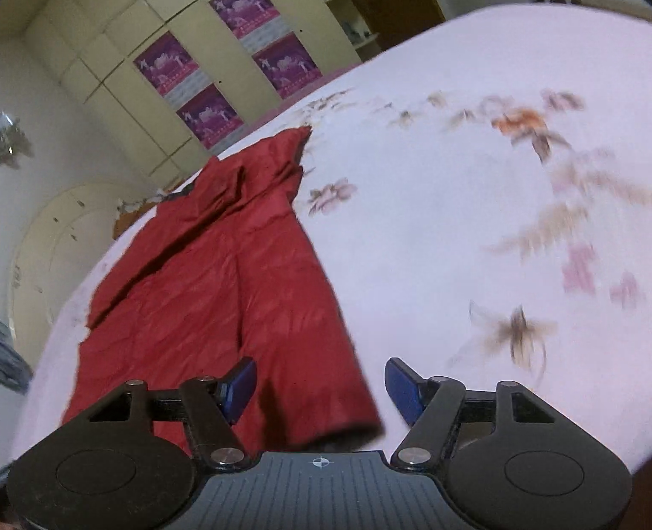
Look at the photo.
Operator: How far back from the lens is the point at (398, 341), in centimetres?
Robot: 17.6 centimetres
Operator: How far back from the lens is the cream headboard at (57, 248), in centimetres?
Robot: 123.6 centimetres
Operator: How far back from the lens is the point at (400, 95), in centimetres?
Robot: 43.2 centimetres
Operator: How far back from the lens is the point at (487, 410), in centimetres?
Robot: 7.7 centimetres
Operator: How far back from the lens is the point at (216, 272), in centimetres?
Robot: 30.3 centimetres
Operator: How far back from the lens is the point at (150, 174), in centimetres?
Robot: 240.6 centimetres
